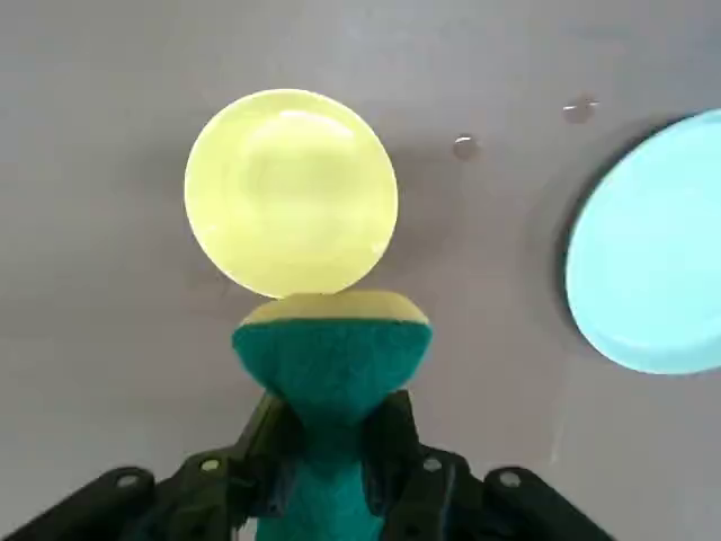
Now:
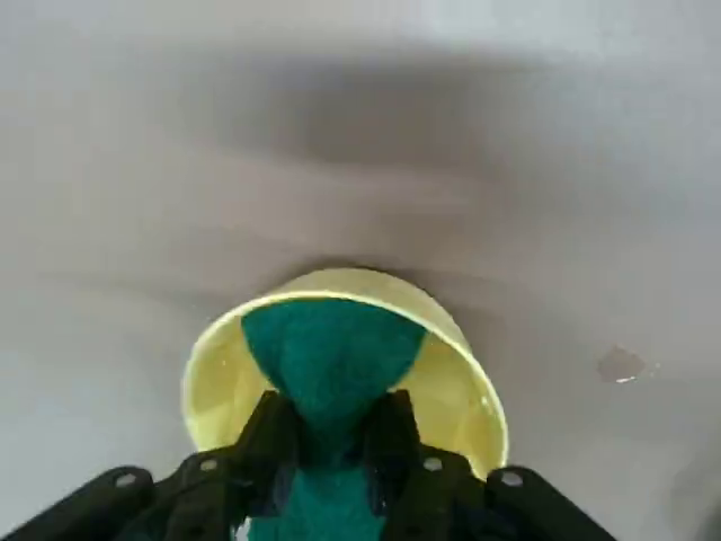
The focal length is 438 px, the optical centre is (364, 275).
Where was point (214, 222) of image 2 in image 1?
[187, 103]
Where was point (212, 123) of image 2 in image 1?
[176, 30]
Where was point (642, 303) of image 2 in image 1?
[467, 97]
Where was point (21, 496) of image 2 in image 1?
[56, 402]
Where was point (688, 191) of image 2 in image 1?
[468, 17]
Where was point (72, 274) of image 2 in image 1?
[86, 170]
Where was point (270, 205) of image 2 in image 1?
[224, 81]
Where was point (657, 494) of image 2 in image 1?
[521, 240]
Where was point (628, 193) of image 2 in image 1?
[436, 26]
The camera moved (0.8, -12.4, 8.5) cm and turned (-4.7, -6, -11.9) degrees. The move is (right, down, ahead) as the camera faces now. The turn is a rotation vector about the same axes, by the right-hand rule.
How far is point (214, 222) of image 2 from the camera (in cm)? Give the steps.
In image 1: (187, 103)
Lens distortion: small
Without the rotation = (187, 103) rotated by (4.7, 6, 11.9) degrees = (275, 38)
Shift in y = 38 − 222 = -184 px
Pixels from centre = 38 − 275 = -237 px
Depth = (focal length × move down − pixels from centre × move ahead) / shift = (438 × (-12.4) − (-237) × 8.5) / (-184) = (-5431.2 − (-2014.5)) / (-184) = -3416.7 / (-184) = 18.6 cm
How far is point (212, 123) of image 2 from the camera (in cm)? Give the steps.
In image 1: (176, 30)
Lens distortion: small
Without the rotation = (176, 30) rotated by (4.7, 6, 11.9) degrees = (278, -40)
Shift in y = -40 − 123 = -163 px
Pixels from centre = -40 − 275 = -315 px
Depth = (focal length × move down − pixels from centre × move ahead) / shift = (438 × (-12.4) − (-315) × 8.5) / (-163) = (-5431.2 − (-2677.5)) / (-163) = -2753.7 / (-163) = 16.9 cm
